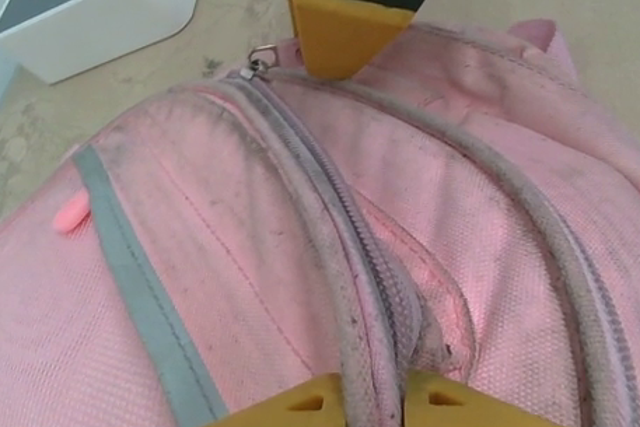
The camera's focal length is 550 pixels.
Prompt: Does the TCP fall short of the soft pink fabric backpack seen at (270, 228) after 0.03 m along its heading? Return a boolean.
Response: True

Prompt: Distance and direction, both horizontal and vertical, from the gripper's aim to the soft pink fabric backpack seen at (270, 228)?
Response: Left 0.024 m and up 0.008 m.

